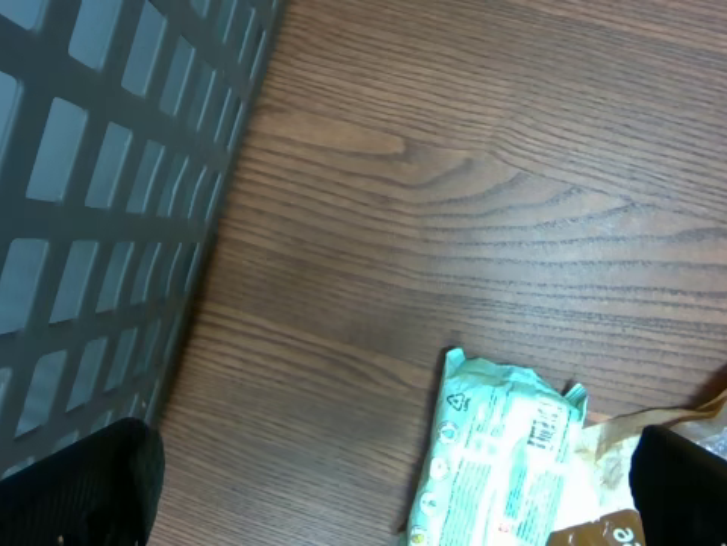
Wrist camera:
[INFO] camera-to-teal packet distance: 25.7 centimetres
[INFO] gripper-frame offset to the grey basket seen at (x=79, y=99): left: 8.2 centimetres / up: 5.7 centimetres / forward: 6.6 centimetres
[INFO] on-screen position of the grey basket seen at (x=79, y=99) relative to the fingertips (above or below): above
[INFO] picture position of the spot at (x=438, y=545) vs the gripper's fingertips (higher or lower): lower
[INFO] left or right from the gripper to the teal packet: right
